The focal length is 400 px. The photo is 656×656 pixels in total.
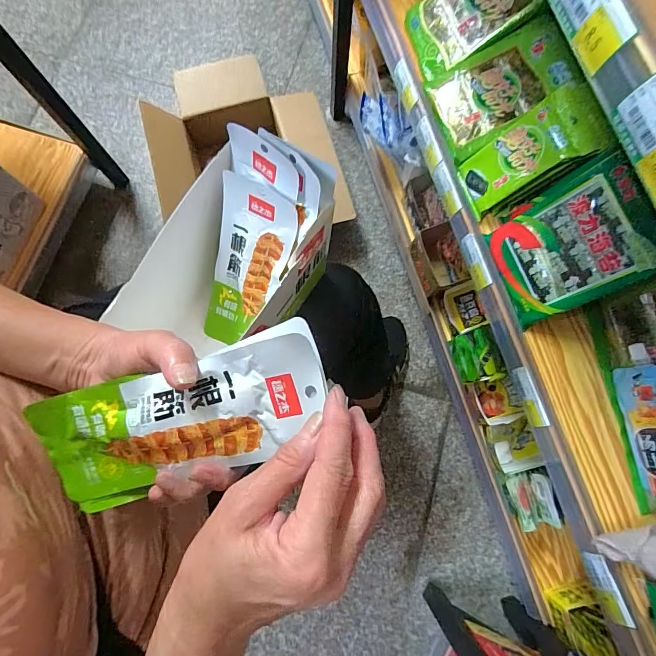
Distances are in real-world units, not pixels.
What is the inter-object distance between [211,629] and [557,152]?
567 mm

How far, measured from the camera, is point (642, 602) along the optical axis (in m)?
0.461

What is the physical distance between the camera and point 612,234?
44.7 cm

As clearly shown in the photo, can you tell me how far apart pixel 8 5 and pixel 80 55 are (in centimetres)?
32.0

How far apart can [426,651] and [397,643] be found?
2.29 inches

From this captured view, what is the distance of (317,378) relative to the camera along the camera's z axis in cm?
23.2

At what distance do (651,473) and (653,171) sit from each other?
374mm

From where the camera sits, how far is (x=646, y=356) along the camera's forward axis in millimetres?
473

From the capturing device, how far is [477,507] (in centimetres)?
84.1

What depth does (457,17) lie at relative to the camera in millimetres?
576

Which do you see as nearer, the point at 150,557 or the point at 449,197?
the point at 150,557

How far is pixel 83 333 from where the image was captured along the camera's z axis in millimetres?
297

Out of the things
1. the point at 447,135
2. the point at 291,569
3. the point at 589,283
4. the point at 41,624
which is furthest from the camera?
the point at 447,135

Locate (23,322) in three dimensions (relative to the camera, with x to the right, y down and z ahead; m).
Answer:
(-0.224, -0.004, 0.294)

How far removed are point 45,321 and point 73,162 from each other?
32.18 inches

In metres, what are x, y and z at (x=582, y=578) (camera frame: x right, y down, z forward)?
(0.452, 0.446, 0.708)

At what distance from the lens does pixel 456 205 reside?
1.929ft

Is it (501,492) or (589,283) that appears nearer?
(589,283)

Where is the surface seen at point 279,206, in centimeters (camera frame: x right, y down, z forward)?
(-4.3, -10.6, 34.8)

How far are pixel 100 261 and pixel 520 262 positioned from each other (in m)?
0.957

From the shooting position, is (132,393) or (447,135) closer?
(132,393)

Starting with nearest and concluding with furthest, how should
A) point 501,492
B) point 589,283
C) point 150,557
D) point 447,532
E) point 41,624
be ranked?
point 41,624 < point 150,557 < point 589,283 < point 501,492 < point 447,532

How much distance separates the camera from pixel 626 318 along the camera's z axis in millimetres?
489
